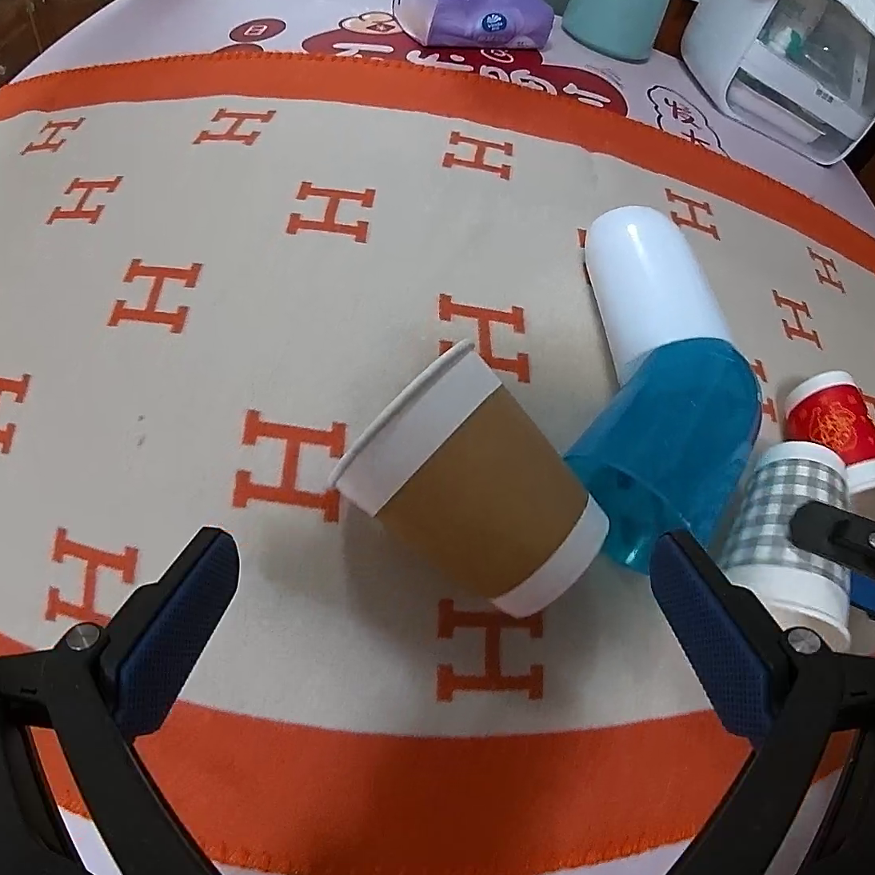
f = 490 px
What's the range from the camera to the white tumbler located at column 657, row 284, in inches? 8.5 inches
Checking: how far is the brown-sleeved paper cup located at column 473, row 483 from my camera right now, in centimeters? 15.2 centimeters
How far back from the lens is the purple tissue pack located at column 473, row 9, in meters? 0.353 meters
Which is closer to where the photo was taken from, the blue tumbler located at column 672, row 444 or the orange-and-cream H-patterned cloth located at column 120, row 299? The blue tumbler
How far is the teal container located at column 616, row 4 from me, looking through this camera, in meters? 0.389 meters
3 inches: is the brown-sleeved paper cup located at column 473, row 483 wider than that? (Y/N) N
